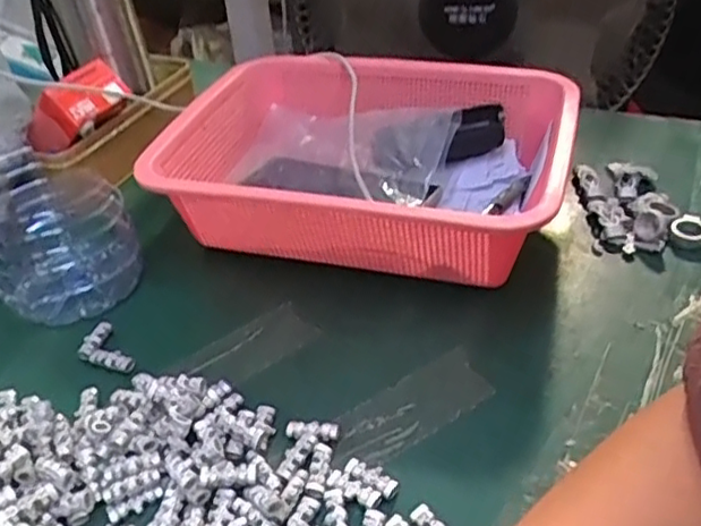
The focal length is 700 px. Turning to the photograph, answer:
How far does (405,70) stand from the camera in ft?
1.968

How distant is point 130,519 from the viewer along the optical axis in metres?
0.371

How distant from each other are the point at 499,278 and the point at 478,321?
3.3 cm

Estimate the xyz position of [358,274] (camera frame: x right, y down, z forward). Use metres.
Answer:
(0.006, 0.009, 0.510)

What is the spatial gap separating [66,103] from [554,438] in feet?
1.445

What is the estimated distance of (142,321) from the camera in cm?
50.0

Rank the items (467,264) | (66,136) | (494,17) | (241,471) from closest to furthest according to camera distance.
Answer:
(241,471)
(467,264)
(66,136)
(494,17)

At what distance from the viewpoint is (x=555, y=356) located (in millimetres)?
438

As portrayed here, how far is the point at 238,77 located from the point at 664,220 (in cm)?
36.5

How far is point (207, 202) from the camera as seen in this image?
49.2 centimetres

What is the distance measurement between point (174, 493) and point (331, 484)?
82mm

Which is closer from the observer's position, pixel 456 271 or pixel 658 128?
pixel 456 271

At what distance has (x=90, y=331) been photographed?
0.482 m

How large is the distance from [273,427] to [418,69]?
0.336 m

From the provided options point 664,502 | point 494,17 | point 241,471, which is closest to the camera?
point 664,502

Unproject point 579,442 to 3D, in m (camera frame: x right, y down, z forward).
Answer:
(0.128, 0.100, 0.390)

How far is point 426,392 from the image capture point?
1.397ft

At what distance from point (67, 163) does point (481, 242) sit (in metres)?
0.355

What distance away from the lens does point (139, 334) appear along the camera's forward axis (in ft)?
1.598

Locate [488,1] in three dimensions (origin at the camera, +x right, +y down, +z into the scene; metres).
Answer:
(0.127, -0.240, 0.645)

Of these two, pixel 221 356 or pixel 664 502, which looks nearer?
pixel 664 502

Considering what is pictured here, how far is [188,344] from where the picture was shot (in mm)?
478
